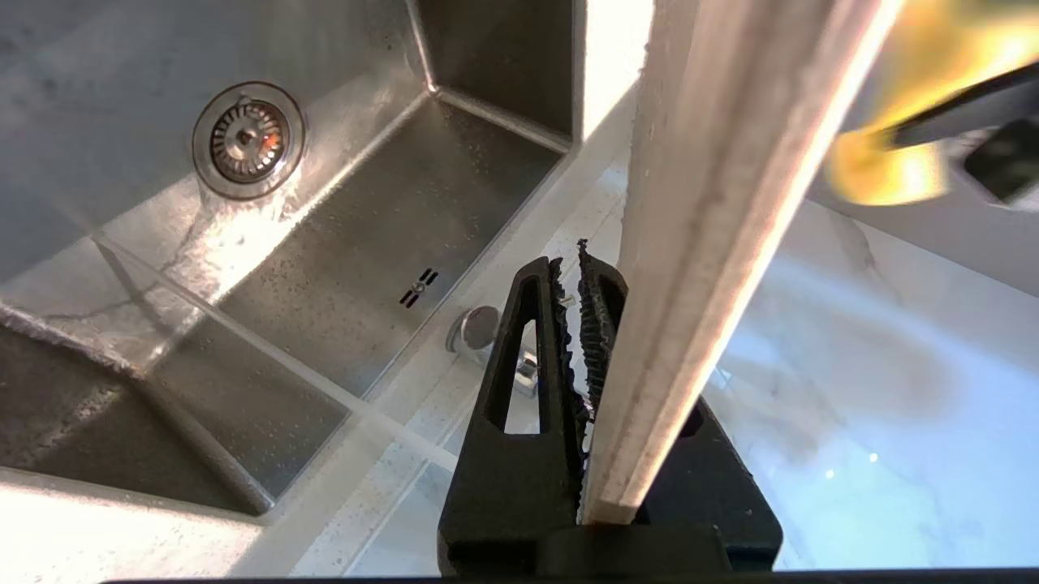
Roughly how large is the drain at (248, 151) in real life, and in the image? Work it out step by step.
Real size: about 11.2 cm
Edge pixels: (248, 83), (248, 199)
Apparent size = 199 - 83 = 116 px
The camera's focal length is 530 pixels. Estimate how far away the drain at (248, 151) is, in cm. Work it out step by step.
Distance = focal length * real size / apparent size = 530 * 11.2 / 116 = 51.2 cm
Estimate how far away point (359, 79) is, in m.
0.574
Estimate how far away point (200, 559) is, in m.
0.379
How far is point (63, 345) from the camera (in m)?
0.439
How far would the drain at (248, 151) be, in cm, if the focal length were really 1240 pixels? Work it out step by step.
Distance = focal length * real size / apparent size = 1240 * 11.2 / 116 = 119.7 cm
